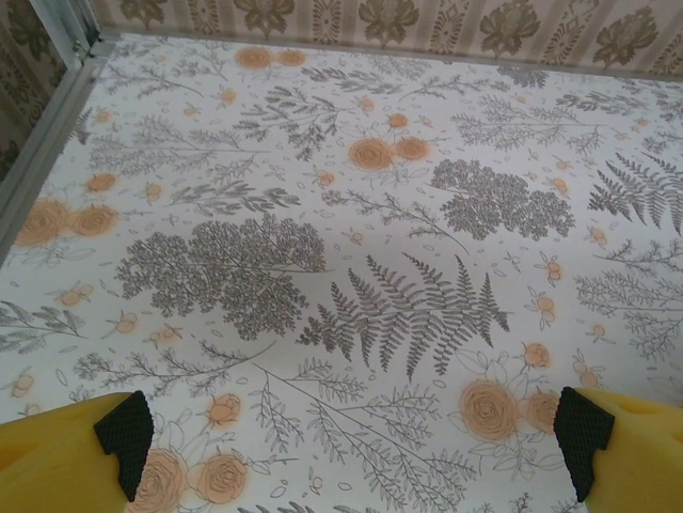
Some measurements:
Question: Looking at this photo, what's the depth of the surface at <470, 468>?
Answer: Approximately 26.0cm.

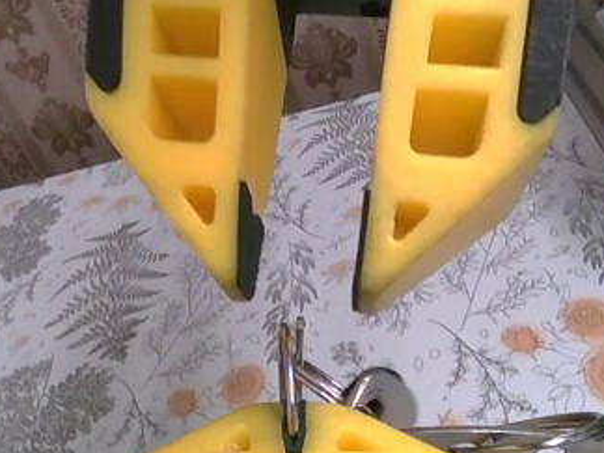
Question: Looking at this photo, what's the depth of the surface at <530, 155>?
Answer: Approximately 10.4cm.

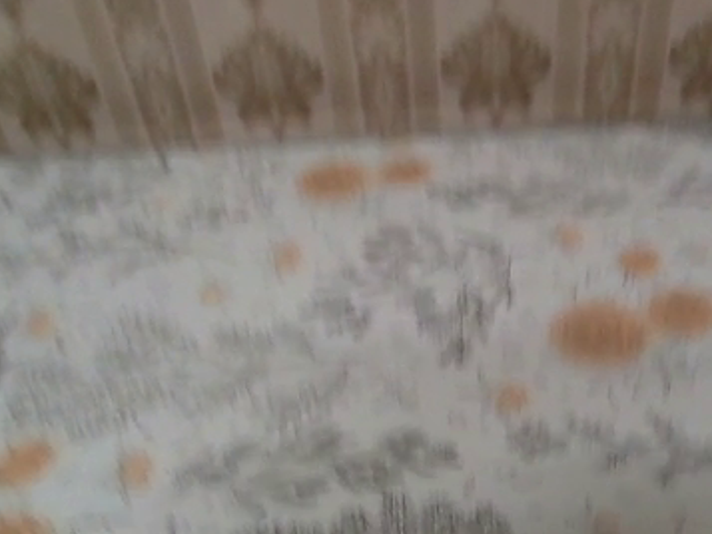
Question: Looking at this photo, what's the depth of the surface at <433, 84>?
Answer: Approximately 49.0cm.

